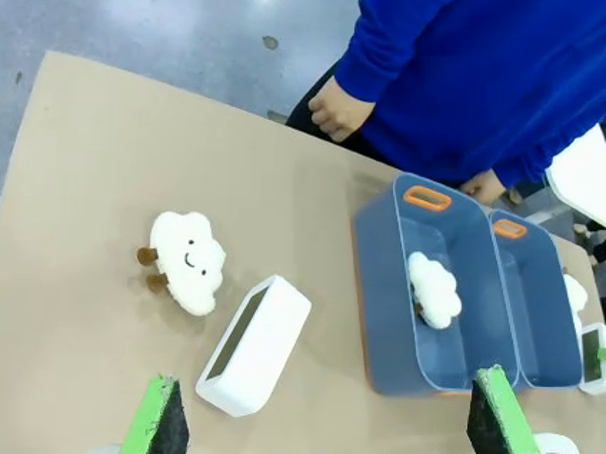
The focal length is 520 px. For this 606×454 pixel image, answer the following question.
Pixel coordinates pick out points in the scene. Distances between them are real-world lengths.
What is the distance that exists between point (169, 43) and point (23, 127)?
1.464 m

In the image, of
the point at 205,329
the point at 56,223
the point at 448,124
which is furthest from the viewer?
the point at 448,124

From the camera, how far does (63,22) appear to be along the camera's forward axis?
1.583 meters

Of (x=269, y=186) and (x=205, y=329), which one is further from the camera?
(x=269, y=186)

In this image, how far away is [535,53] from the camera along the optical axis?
24.91 inches

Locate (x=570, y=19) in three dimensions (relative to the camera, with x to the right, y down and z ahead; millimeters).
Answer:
(339, -271, 567)

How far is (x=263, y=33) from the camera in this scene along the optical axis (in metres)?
2.143

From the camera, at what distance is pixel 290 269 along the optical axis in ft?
2.002

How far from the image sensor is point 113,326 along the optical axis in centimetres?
46.4

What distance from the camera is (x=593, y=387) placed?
89.2 centimetres

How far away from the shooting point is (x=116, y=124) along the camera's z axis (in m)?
0.552

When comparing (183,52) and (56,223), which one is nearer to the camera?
(56,223)

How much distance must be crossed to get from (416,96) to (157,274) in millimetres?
511

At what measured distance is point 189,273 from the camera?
48.5 cm

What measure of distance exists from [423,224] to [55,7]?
154.8cm

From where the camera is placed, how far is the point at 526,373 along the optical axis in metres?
0.784

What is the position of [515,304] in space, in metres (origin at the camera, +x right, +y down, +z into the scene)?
(0.367, 0.133, 0.839)

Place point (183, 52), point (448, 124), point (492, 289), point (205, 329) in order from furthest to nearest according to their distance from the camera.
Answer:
point (183, 52)
point (448, 124)
point (492, 289)
point (205, 329)

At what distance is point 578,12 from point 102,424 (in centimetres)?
70.8

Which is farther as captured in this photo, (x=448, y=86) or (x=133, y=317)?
(x=448, y=86)

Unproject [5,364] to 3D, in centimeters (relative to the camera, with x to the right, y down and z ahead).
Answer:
(-26.2, 11.7, 39.0)

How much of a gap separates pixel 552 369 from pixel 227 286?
57.4 cm

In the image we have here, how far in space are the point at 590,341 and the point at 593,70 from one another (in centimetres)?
54.5
